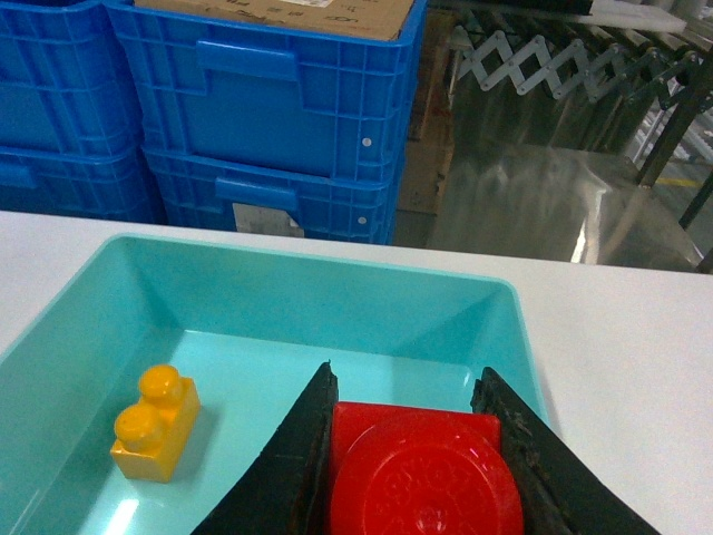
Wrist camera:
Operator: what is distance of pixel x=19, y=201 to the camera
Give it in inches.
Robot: approximately 22.6 in
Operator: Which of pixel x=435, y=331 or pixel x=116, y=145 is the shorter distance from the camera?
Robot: pixel x=435, y=331
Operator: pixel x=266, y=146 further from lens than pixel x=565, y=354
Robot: yes
